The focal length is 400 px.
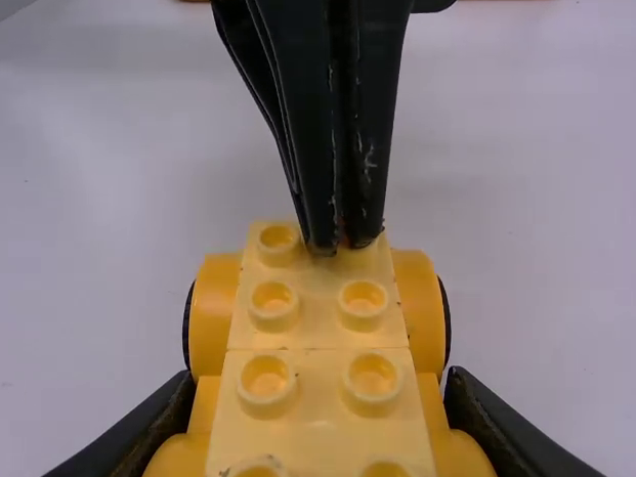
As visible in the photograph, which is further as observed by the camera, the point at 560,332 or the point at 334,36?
the point at 560,332

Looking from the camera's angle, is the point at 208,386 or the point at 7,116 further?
the point at 7,116

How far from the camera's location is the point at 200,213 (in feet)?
0.526

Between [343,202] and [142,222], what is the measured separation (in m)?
0.109

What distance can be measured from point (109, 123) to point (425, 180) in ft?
0.550

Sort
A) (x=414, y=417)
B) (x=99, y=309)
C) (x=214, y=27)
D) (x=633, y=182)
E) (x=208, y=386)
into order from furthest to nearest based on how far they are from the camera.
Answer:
(x=214, y=27)
(x=633, y=182)
(x=99, y=309)
(x=208, y=386)
(x=414, y=417)

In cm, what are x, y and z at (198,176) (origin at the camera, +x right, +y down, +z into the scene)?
(-5.3, -2.7, 17.8)

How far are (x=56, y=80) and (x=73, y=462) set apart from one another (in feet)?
0.900

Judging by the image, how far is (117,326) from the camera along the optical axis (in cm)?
12.3

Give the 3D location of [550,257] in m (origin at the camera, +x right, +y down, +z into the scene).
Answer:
(0.082, 0.007, 0.140)

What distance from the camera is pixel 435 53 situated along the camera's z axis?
0.278m

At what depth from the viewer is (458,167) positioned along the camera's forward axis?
0.180 m

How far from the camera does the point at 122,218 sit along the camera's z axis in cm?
15.9

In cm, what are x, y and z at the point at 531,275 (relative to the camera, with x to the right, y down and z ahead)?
(7.2, 1.3, 13.4)

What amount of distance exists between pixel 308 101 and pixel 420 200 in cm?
10.8

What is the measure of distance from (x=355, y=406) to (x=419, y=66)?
0.828ft

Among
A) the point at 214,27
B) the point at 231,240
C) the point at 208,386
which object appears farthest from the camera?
the point at 214,27

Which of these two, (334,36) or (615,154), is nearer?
(334,36)

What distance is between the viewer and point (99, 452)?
5.9 cm

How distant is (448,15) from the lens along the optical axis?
0.339 meters

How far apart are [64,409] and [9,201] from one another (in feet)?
0.357

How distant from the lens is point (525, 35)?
11.88 inches

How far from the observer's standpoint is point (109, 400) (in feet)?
0.348
